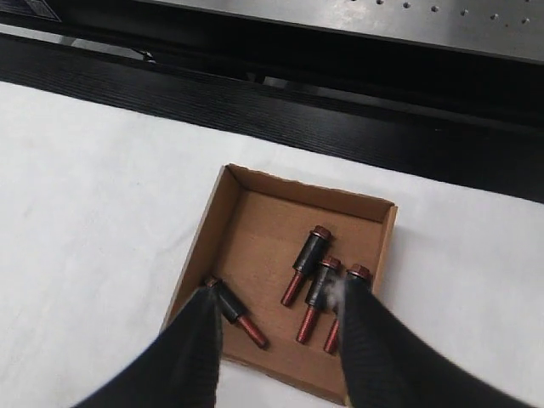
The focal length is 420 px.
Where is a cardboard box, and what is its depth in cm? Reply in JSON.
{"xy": [259, 217], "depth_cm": 39.0}
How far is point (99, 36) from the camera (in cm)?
50.3
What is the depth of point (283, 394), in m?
0.334
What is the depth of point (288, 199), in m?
0.392
